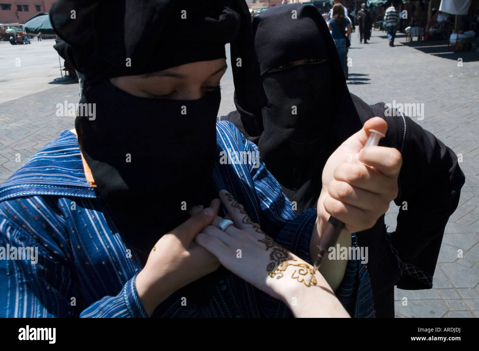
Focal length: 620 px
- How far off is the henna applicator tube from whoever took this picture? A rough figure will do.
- 20 in
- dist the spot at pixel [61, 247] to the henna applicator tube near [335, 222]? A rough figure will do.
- 9 in
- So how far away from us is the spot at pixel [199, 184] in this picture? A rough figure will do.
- 23 in
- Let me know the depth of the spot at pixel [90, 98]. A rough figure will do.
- 21 in
